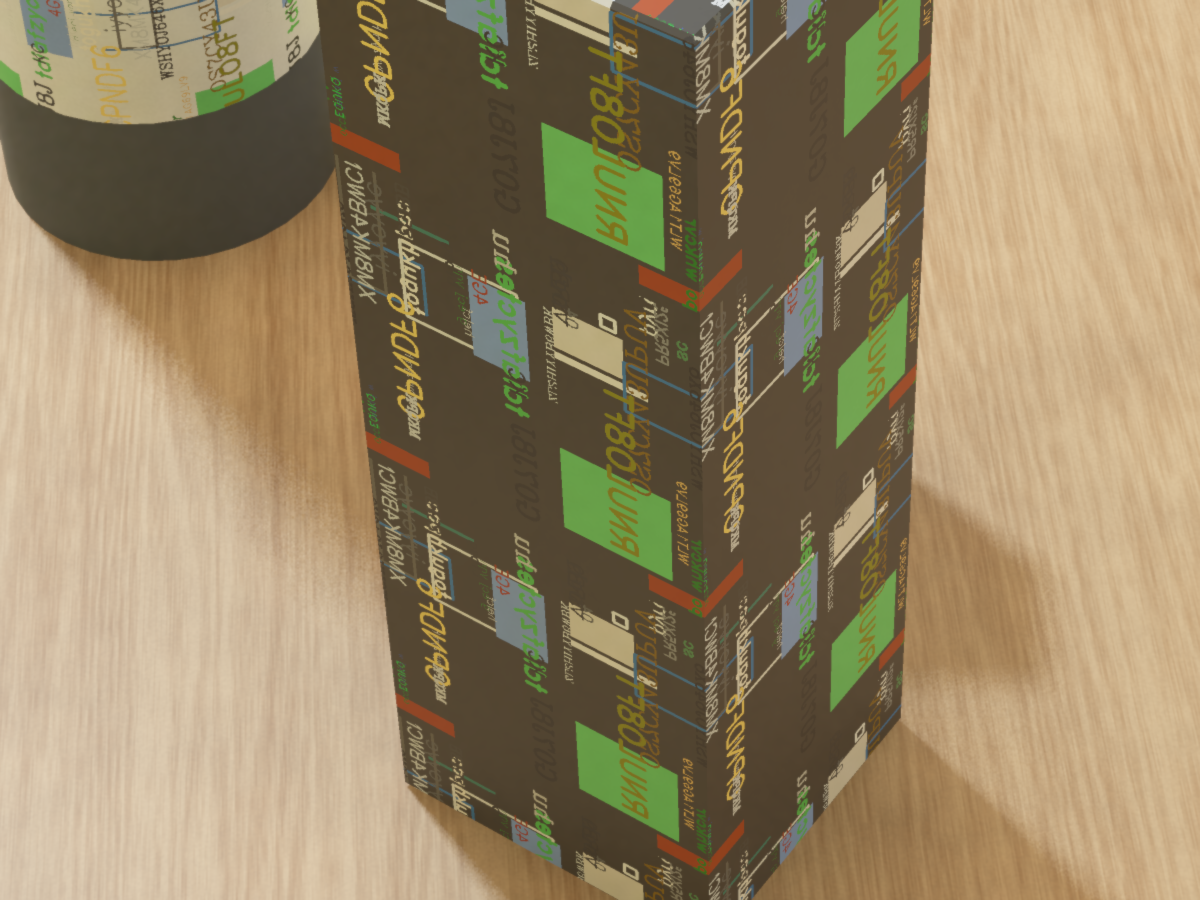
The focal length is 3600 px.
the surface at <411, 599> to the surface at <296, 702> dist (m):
0.069
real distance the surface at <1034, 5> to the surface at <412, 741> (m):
0.267
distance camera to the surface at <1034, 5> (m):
0.841
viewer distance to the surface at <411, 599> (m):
0.643
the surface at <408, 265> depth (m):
0.578
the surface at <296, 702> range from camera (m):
0.702
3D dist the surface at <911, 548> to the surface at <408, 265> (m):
0.181
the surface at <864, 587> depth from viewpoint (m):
0.648
